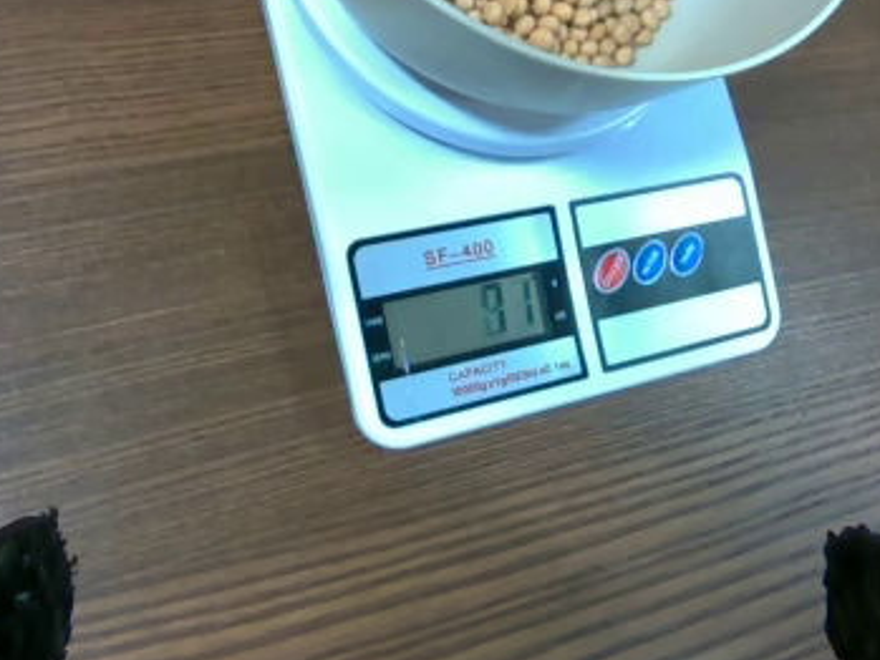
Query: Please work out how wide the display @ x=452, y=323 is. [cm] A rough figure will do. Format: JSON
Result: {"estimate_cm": 2}
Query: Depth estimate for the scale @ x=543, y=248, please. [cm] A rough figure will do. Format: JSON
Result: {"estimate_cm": 26}
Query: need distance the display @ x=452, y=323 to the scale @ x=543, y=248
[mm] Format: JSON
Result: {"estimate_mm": 38}
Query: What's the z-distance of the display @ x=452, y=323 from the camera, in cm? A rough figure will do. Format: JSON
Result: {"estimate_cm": 25}
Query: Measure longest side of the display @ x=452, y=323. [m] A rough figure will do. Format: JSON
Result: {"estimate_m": 0.05}
